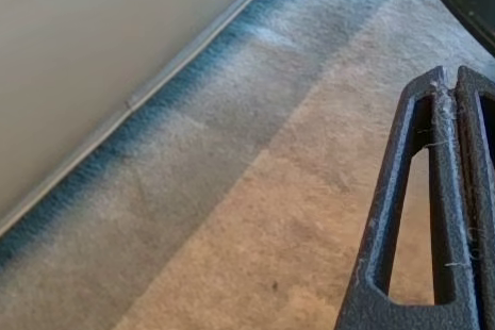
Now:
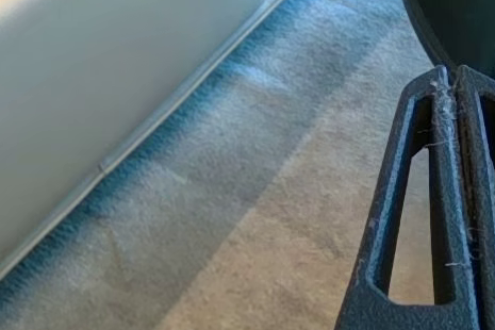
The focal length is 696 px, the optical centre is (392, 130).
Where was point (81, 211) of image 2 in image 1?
[106, 151]
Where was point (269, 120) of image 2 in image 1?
[279, 74]
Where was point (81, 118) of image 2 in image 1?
[114, 53]
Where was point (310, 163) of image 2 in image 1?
[318, 111]
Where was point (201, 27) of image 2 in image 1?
out of view
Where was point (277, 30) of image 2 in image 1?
out of view
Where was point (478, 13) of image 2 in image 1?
out of view
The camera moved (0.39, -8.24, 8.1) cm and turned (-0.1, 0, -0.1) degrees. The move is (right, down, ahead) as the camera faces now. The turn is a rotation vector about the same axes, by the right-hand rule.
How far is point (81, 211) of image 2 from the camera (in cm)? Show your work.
In image 1: (106, 151)
Lens distortion: small
With the camera's turn undone = (106, 151) rotated by (0.1, 0, 0.1) degrees = (106, 149)
Shift in y = 149 - 211 = -62 px
Pixels from centre = 149 - 130 = 19 px
Depth = (focal length × move down - pixels from centre × move ahead) / shift = (696 × (-8.24) - 19 × 8.1) / (-62) = (-5735.04 - 153.9) / (-62) = -5888.94 / (-62) = 95.0 cm
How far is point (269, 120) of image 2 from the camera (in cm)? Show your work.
In image 1: (279, 74)
Lens distortion: small
With the camera's turn undone = (279, 74) rotated by (0.1, 0, 0.1) degrees = (279, 73)
Shift in y = 73 - 120 = -47 px
Pixels from centre = 73 - 130 = -57 px
Depth = (focal length × move down - pixels from centre × move ahead) / shift = (696 × (-8.24) - (-57) × 8.1) / (-47) = (-5735.04 - (-461.7)) / (-47) = -5273.34 / (-47) = 112.2 cm
